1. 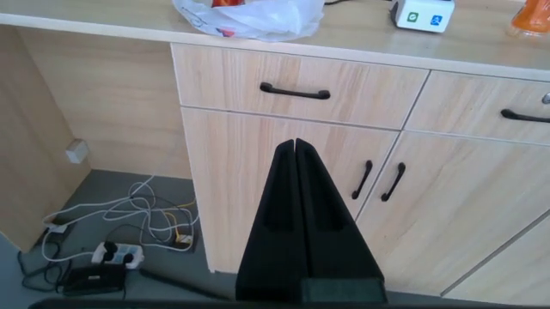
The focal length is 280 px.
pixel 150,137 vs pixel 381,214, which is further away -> pixel 150,137
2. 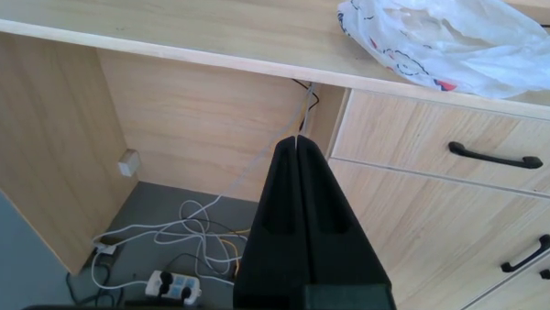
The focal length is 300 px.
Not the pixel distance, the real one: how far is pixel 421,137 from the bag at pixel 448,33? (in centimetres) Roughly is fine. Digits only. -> 21
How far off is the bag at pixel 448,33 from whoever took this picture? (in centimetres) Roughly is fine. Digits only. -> 51
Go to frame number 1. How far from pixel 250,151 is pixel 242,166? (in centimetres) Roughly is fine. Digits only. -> 5
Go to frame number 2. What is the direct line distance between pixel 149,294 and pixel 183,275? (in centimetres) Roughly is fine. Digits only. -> 13
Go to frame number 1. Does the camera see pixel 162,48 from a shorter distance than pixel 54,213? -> yes
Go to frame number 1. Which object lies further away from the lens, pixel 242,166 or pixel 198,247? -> pixel 198,247
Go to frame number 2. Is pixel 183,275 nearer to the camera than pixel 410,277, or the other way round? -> pixel 410,277
